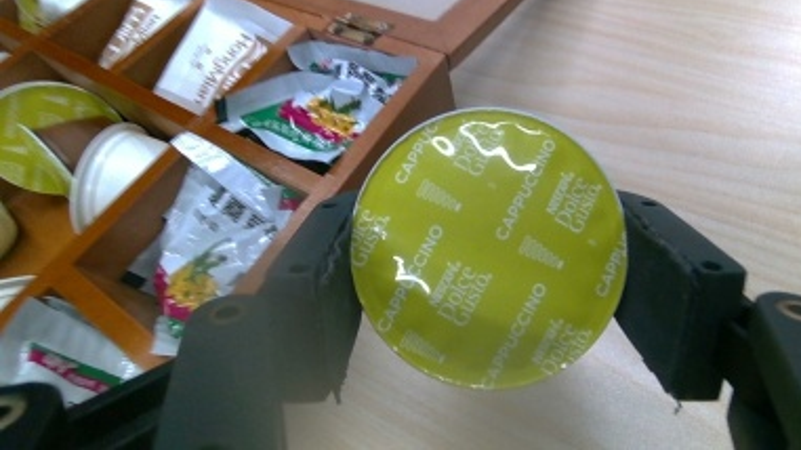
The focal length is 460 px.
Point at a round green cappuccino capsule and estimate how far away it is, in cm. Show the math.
Pixel: (486, 251)
Edges: (488, 110), (488, 387)
Span in the image = 387 − 110 = 277 px
Actual span ≈ 5.1 cm
Depth = focal length × actual span / span in the image = 460 × 5.1 / 277 = 8.5 cm
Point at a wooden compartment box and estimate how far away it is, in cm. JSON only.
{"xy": [78, 263], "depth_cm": 14.4}
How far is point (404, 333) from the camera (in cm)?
8.4
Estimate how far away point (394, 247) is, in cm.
8.5
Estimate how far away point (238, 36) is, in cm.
20.3
